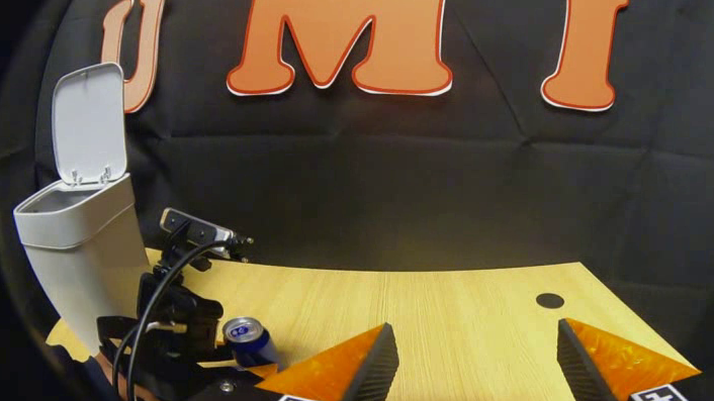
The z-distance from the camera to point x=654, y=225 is 514 millimetres.
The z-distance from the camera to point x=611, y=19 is 375 millimetres.
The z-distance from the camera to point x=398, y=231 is 611 millimetres.
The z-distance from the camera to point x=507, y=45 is 440 millimetres.
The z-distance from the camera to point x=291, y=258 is 668 millimetres.
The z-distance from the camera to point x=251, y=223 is 640 millimetres.
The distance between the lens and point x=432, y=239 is 611 millimetres.
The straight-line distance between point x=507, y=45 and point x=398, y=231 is 428 millimetres.
